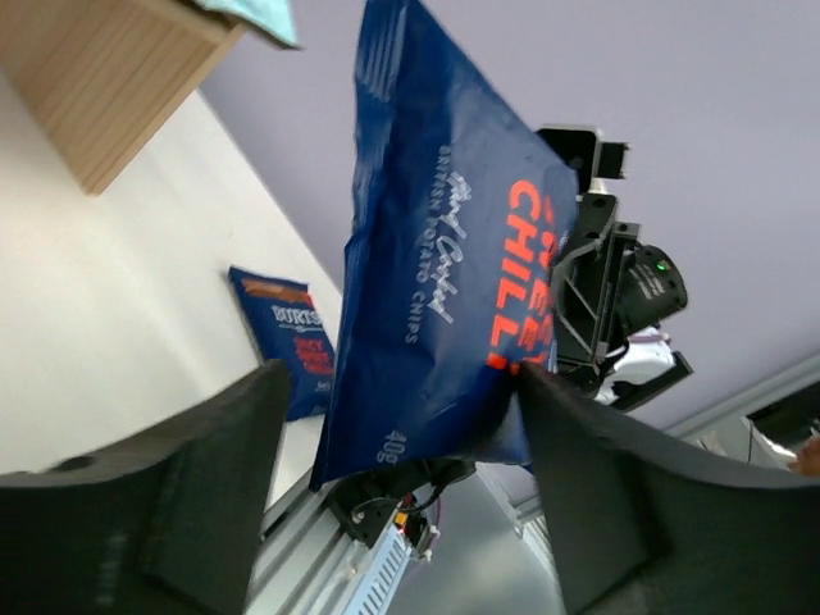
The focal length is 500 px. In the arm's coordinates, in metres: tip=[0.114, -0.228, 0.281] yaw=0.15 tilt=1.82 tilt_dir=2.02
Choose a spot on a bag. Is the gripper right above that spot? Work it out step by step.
Bag: pixel (442, 269)
Going straight down, the gripper lands at: (405, 376)
Offset right in the picture: about -0.024 m, ignoring height (the point only appears right of the landing spot because of the viewpoint)
Offset up in the picture: about -0.013 m, ignoring height (the point only appears above the landing spot because of the viewpoint)
Picture right, in the arm's axes = (cos(yaw), sin(yaw)) = (cos(0.15), sin(0.15)) = (0.989, 0.149)
Picture up, in the arm's axes = (-sin(yaw), cos(yaw)) = (-0.149, 0.989)
Move = offset right * picture right + offset up * picture up = -0.024 * (0.989, 0.149) + (-0.013) * (-0.149, 0.989) = (-0.022, -0.016) m
New position = tip + move = (0.114, -0.228) + (-0.022, -0.016) = (0.092, -0.244) m
Length of the move = sqrt((-0.022)^2 + (-0.016)^2) = 0.027 m
Lined up (within 0.02 m)? 0.027 >= 0.02, so no
